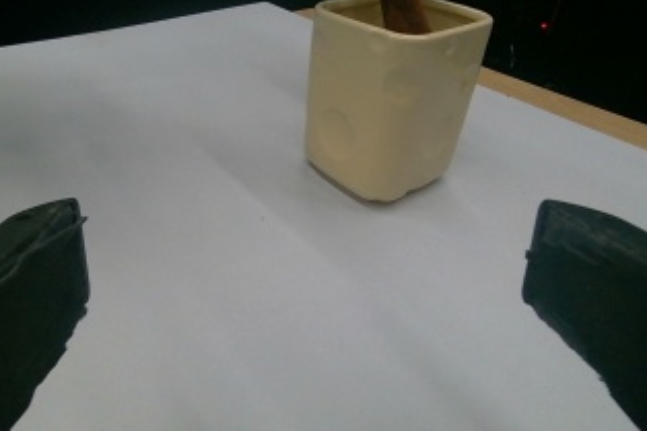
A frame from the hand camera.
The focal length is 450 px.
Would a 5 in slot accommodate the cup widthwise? yep
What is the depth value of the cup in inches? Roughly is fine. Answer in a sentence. In this image, the depth of the cup is roughly 9 in.
